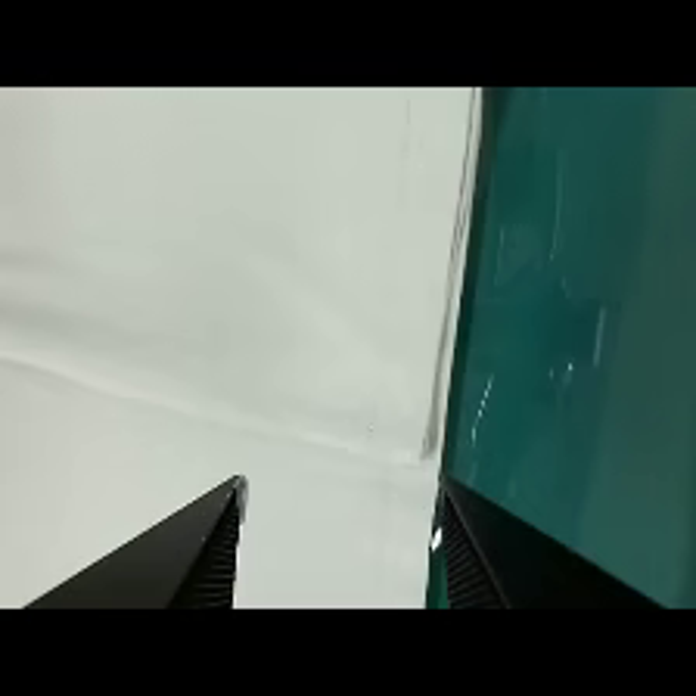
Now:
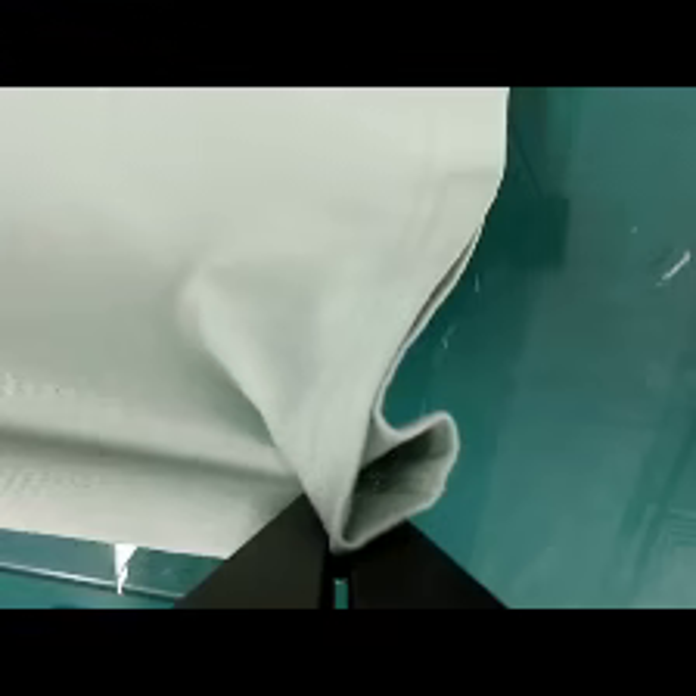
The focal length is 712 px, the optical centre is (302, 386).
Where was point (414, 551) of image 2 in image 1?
on the gripper
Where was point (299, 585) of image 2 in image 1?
on the gripper
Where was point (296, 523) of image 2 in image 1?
on the gripper
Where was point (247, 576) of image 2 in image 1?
on the gripper
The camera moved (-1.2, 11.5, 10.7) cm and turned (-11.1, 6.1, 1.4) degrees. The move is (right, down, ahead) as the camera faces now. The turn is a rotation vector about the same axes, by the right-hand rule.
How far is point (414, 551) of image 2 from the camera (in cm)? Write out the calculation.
Match in image 1: it moves with the camera, so can't triangulate
Depth by eye: about 12.3 cm
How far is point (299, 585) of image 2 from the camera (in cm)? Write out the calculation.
Match in image 1: it moves with the camera, so can't triangulate
Depth by eye: about 11.3 cm
